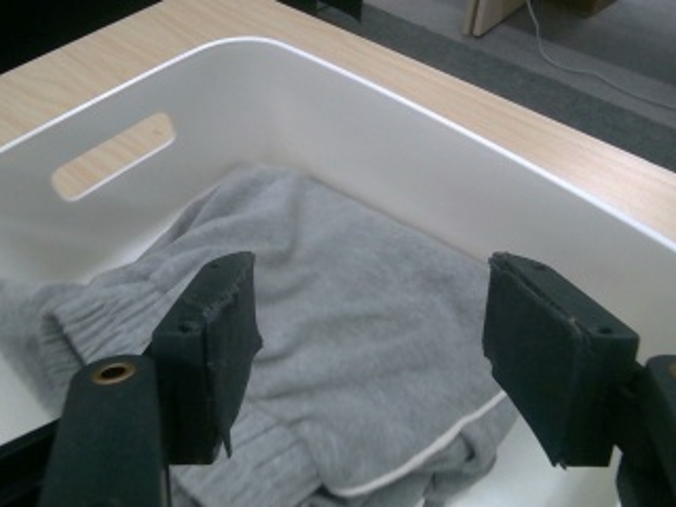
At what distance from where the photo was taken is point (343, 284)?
23.4cm

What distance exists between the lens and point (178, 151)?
0.28 metres

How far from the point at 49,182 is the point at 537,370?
0.24 metres

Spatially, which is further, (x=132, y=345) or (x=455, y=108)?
(x=455, y=108)

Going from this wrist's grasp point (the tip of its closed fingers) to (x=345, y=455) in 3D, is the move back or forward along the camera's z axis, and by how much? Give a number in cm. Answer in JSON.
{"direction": "forward", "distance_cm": 5.9}

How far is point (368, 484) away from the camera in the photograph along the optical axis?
170 mm

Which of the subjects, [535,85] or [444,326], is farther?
[535,85]

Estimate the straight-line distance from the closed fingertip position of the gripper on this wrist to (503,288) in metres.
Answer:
0.03

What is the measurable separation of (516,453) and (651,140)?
1383mm

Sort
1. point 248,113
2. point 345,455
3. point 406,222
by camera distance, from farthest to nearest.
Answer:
point 248,113 → point 406,222 → point 345,455

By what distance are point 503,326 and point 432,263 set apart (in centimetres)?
13.7

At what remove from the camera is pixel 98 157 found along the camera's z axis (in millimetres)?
341

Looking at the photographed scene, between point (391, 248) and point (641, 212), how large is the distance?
176mm

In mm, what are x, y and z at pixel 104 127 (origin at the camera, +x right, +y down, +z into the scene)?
(-121, -66, 236)

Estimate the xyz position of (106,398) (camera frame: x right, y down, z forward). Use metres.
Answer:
(-0.030, 0.019, 0.060)

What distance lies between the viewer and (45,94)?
1.295 feet

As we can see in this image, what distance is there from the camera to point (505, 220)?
0.21 metres

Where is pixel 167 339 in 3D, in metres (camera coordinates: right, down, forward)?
(-0.025, 0.013, 0.067)

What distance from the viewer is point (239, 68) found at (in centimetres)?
26.6

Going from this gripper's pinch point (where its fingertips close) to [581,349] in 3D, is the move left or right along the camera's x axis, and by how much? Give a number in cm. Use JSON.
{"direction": "right", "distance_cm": 3.0}

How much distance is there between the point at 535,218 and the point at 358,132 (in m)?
0.10

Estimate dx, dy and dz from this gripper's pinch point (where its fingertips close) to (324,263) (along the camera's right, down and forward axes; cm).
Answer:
(-1.4, -0.1, 13.1)

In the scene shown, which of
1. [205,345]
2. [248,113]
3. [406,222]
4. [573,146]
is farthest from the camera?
[573,146]

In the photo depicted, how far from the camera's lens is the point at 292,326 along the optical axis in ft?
0.72

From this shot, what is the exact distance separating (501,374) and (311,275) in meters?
0.15

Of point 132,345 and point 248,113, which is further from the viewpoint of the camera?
point 248,113

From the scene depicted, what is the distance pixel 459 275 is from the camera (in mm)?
219
